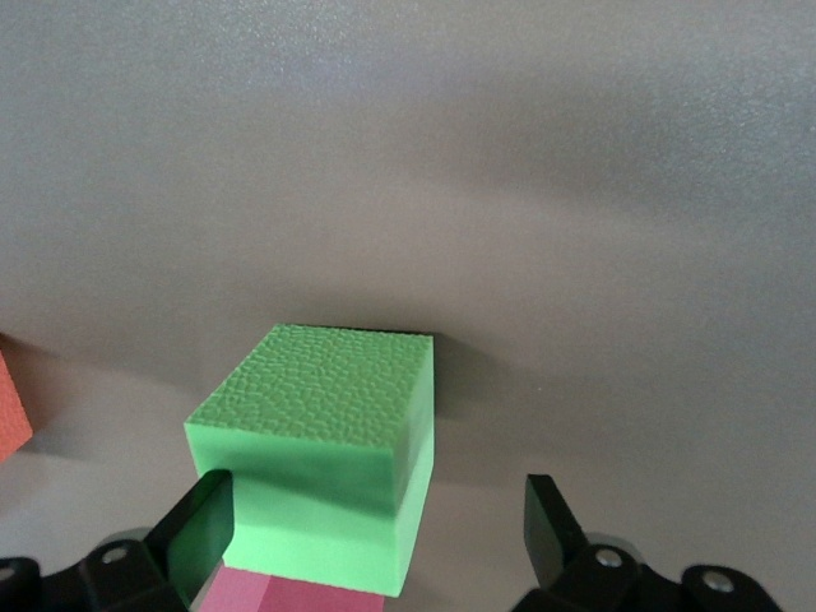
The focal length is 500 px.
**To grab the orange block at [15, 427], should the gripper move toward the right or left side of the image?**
Left.

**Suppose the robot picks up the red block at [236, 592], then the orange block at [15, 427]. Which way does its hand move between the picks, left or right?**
Left.

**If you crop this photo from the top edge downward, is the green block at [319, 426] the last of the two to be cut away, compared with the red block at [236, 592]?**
No.

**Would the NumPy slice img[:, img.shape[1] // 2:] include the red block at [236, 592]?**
No.

